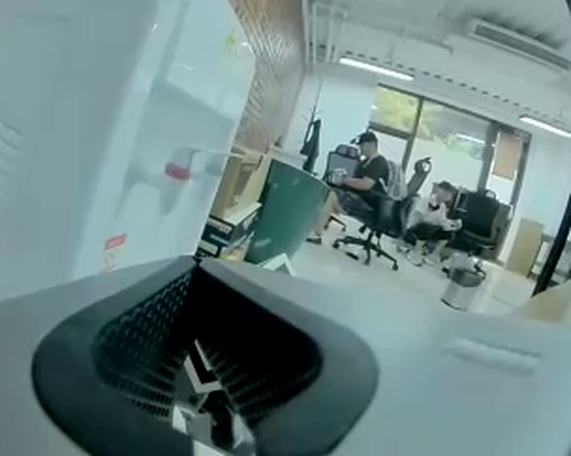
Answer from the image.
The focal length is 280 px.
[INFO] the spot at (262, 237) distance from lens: 5.3 ft.
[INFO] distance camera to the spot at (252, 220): 3.9 ft.
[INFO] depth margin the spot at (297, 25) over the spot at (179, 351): 8.3 ft.
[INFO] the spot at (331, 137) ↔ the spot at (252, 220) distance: 12.9 ft.
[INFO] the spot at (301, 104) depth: 15.1 ft.
